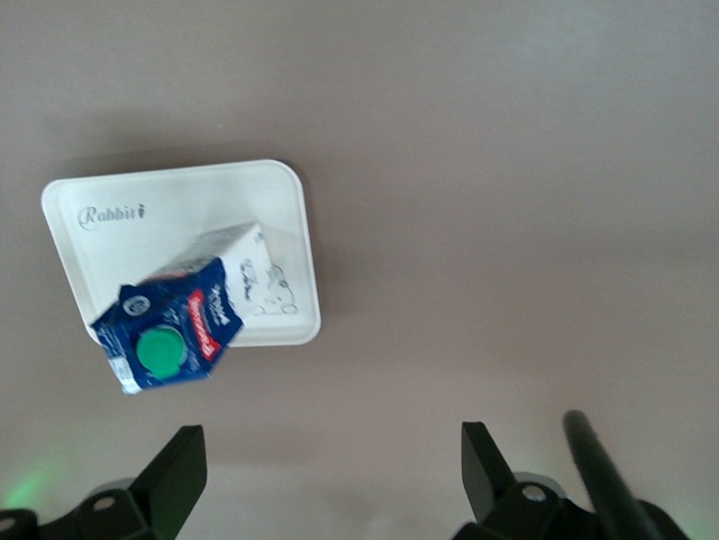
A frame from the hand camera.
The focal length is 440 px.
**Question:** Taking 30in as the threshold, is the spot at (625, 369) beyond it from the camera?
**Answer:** Nope.

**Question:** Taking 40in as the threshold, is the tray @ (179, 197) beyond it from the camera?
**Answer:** Nope.

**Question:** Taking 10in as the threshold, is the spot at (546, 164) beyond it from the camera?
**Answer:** Yep.

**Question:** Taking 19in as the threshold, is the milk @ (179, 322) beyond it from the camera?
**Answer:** Nope.

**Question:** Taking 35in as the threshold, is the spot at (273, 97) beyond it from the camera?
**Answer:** Nope.

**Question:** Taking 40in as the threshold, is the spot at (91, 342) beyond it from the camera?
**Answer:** Nope.

